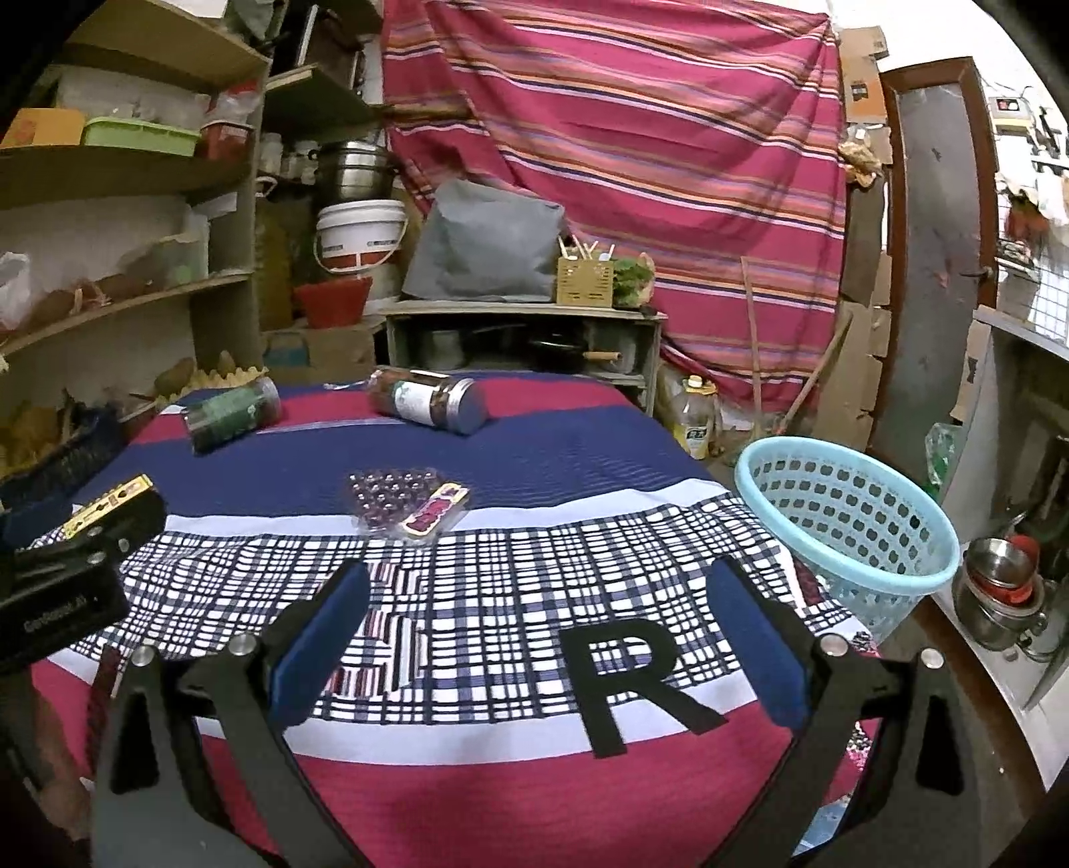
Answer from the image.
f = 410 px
<question>Tapping the light blue basket near (881, 543) on its left edge sends it which way, away from the centre or toward the centre of the image?</question>
<answer>away from the centre</answer>
<question>If the robot grabbed at the view's centre and missed the light blue basket near (881, 543), which way should the next attempt move, right or left?</question>
<answer>right</answer>
